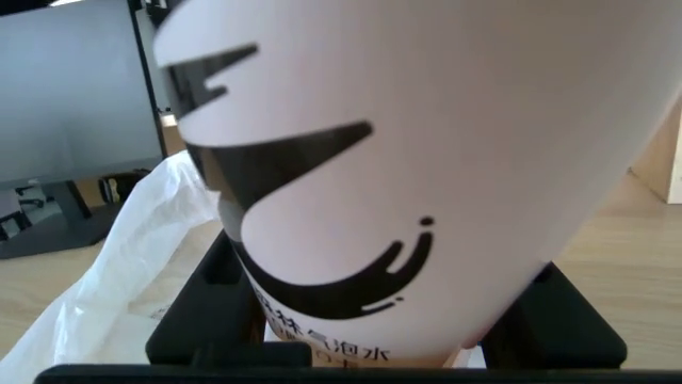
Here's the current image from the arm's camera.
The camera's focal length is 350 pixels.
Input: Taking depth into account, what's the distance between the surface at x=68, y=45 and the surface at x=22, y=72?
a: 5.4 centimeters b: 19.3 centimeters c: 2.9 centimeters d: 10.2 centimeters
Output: d
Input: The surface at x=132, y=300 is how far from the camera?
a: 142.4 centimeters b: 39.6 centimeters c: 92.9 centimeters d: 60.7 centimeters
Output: b
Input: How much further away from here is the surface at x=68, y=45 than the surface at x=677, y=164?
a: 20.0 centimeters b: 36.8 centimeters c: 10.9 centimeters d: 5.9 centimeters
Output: a
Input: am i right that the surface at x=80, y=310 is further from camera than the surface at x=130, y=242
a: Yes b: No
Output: b
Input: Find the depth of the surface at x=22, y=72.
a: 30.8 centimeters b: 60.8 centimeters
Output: b
